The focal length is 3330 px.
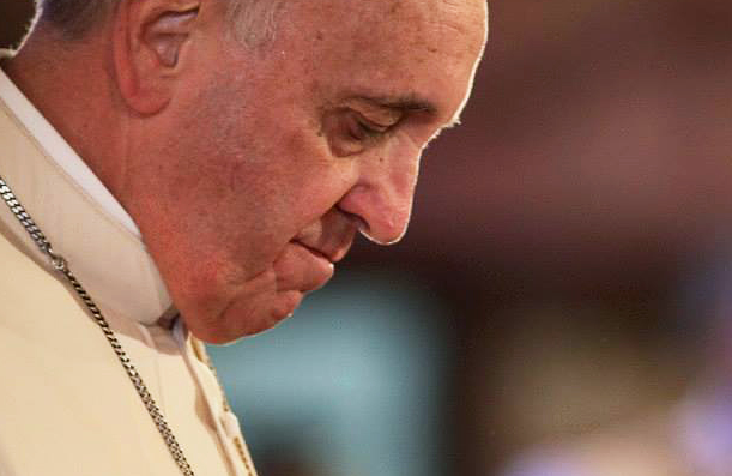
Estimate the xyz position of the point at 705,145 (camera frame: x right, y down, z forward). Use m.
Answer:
(1.32, -0.36, 12.96)

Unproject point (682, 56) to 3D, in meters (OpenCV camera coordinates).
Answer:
(1.24, -0.71, 13.10)

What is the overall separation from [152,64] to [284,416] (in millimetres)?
8283

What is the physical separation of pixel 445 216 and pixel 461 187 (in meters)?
0.13

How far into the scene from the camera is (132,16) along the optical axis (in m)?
4.34

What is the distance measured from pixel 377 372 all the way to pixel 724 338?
16.5ft

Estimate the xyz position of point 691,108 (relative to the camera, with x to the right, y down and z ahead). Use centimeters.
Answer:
(128, -51, 1303)

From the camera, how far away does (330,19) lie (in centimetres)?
439

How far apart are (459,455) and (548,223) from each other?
1.00 metres

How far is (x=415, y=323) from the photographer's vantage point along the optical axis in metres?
12.8

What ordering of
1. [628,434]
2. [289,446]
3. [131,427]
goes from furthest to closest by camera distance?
1. [289,446]
2. [628,434]
3. [131,427]

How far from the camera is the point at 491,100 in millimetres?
12849

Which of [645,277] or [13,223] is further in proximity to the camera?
[645,277]

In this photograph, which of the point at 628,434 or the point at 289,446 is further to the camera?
the point at 289,446

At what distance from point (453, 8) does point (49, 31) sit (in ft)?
1.81

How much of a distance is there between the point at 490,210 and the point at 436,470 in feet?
3.36

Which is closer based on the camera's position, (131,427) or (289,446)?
(131,427)

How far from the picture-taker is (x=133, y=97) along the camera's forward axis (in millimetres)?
4346

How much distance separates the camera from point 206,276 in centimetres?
448

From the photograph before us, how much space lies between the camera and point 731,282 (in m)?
8.15

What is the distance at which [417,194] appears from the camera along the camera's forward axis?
12802mm

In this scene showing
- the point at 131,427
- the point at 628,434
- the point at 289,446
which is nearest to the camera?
the point at 131,427

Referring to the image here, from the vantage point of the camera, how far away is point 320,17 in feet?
14.4
